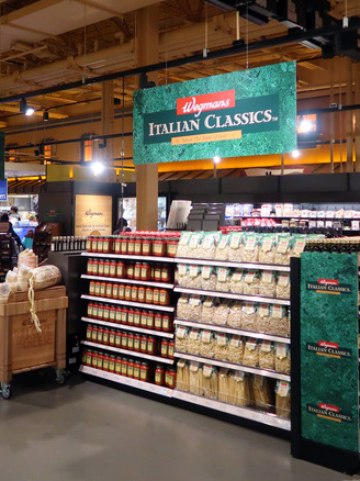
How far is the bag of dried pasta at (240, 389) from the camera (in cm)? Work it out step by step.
Endpoints: (240, 372), (240, 406)
Real size ≈ 30.1 cm
Size in the image = 406 − 372 = 34 px
Focal length ≈ 510 px
Distance from the camera = focal length × real size ÷ size in the image = 510 × 30.1 ÷ 34 = 451.5 cm
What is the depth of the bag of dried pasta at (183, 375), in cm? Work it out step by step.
Endpoints: (183, 360), (183, 391)
Real size ≈ 30.0 cm
Size in the image = 391 − 360 = 31 px
Distance from the camera = focal length × real size ÷ size in the image = 510 × 30.0 ÷ 31 = 493.5 cm
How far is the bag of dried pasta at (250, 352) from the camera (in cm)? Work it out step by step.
Endpoints: (252, 338), (249, 366)
Real size ≈ 24.0 cm
Size in the image = √((252 − 249)² + (366 − 338)²) = 28 px
Distance from the camera = focal length × real size ÷ size in the image = 510 × 24.0 ÷ 28 = 437.1 cm
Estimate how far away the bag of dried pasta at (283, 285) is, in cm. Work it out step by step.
Endpoints: (283, 272), (282, 298)
Real size ≈ 22.3 cm
Size in the image = √((283 − 282)² + (298 − 272)²) = 26 px
Distance from the camera = focal length × real size ÷ size in the image = 510 × 22.3 ÷ 26 = 437.4 cm
